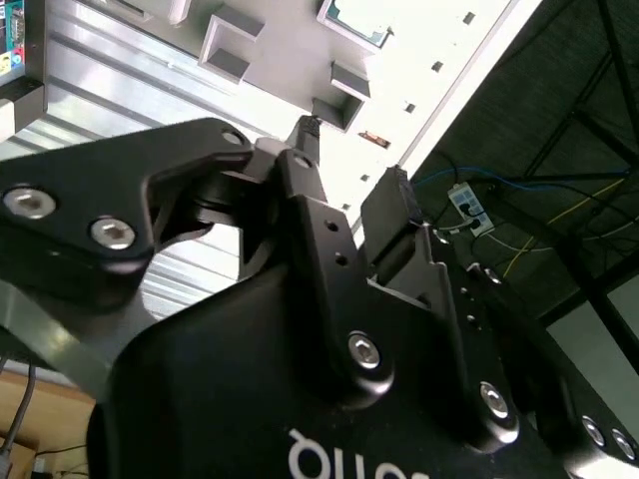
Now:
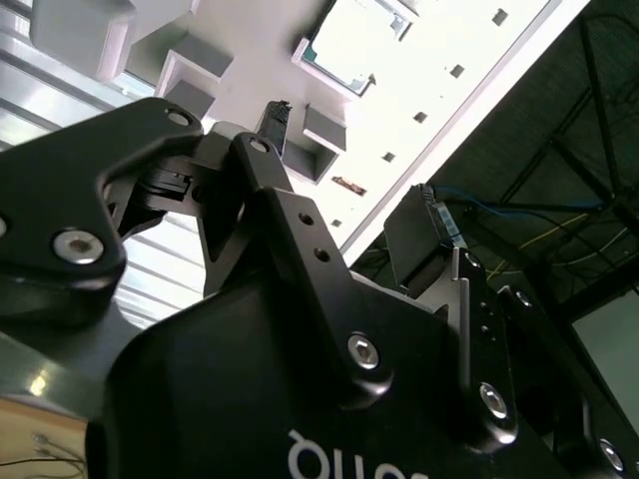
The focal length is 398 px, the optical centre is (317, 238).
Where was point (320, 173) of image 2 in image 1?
[348, 121]
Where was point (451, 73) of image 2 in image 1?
[463, 21]
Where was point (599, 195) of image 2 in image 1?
[627, 160]
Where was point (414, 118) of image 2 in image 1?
[432, 68]
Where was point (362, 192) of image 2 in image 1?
[387, 144]
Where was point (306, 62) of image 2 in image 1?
[329, 19]
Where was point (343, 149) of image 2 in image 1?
[368, 97]
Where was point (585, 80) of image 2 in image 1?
[605, 45]
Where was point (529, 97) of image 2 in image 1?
[547, 68]
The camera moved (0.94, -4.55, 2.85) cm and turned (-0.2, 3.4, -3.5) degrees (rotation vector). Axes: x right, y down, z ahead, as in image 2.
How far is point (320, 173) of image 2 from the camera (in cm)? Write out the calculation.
In image 1: (348, 121)
Lens distortion: small
Without the rotation = (348, 121) rotated by (0.2, -3.4, 3.5) degrees = (331, 121)
Disparity in y = 121 - 173 = -52 px
Pixels from centre = 121 - 238 = -117 px
Depth = (focal length × move down - pixels from centre × move ahead) / disparity = (398 × (-4.55) - (-117) × 2.85) / (-52) = (-1810.9 - (-333.45)) / (-52) = -1477.45 / (-52) = 28.4 cm
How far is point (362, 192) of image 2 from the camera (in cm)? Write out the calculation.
In image 1: (387, 144)
Lens distortion: small
Without the rotation = (387, 144) rotated by (0.2, -3.4, 3.5) degrees = (369, 147)
Disparity in y = 147 - 192 = -45 px
Pixels from centre = 147 - 238 = -91 px
Depth = (focal length × move down - pixels from centre × move ahead) / disparity = (398 × (-4.55) - (-91) × 2.85) / (-45) = (-1810.9 - (-259.35)) / (-45) = -1551.55 / (-45) = 34.5 cm
